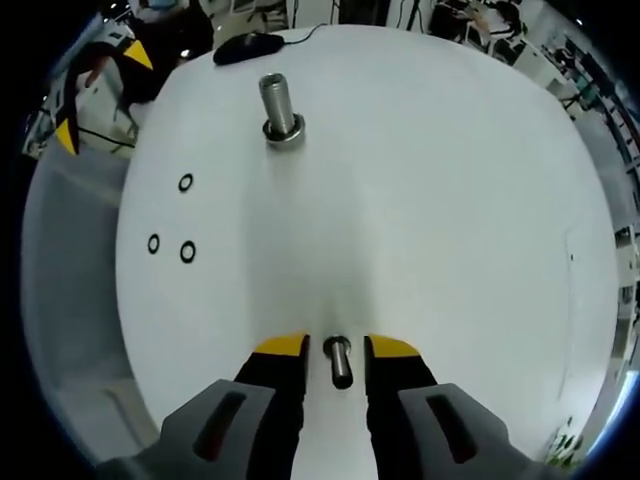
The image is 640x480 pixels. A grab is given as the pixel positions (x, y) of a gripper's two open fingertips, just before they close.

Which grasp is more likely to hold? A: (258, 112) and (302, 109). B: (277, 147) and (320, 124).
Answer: A

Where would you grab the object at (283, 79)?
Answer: [[251, 119], [307, 108]]

